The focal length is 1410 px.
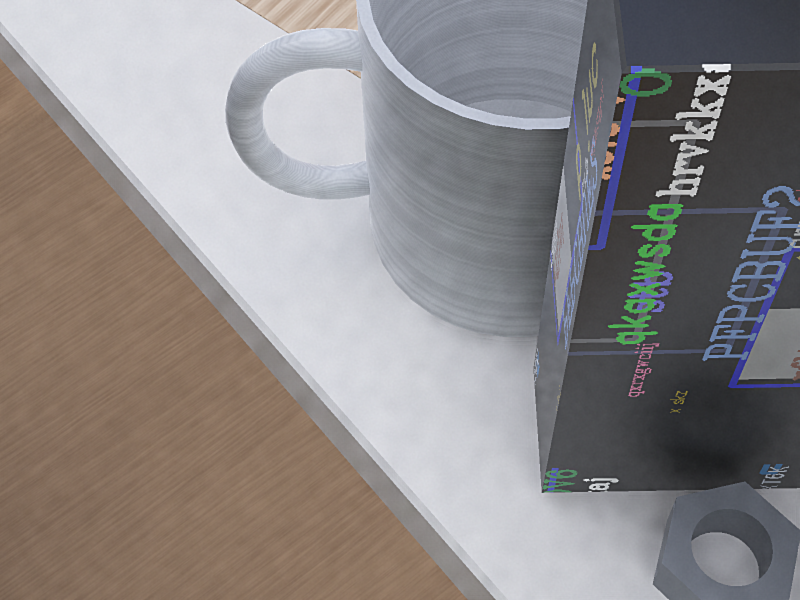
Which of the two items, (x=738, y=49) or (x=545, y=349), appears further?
(x=545, y=349)

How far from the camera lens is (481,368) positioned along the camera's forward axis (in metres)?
0.401

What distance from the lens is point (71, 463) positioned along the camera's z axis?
124.8 centimetres

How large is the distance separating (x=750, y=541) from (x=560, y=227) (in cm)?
10.9

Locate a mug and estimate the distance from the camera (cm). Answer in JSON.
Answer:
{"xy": [437, 151], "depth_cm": 33.8}

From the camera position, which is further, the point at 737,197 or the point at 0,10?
the point at 0,10

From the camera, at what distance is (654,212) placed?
0.261m

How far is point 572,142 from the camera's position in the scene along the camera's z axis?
0.965 ft

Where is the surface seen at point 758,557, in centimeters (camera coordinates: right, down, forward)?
(9.4, 6.7, 36.9)

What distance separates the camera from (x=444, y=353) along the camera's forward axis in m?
0.403

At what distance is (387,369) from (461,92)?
9.3 centimetres

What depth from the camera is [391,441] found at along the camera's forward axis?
39.0 centimetres

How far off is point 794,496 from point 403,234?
0.127 m

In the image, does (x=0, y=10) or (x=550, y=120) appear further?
(x=0, y=10)

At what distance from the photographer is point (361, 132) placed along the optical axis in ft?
1.451

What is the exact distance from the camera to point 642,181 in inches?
9.91

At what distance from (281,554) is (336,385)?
83.2cm

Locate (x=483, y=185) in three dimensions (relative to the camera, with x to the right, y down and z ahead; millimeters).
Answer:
(20, -28, 341)
